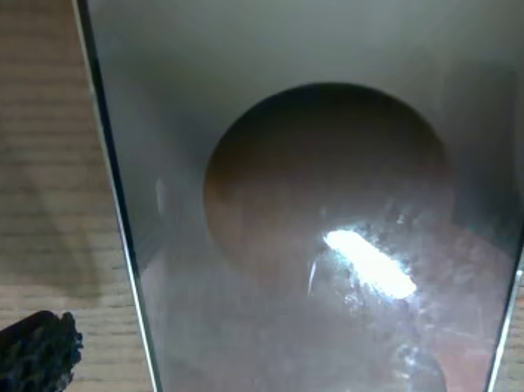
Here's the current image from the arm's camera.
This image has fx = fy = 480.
hand move to the phone @ <333, 45> (cm)	0.5 to the right, 5.7 up, 0.7 forward
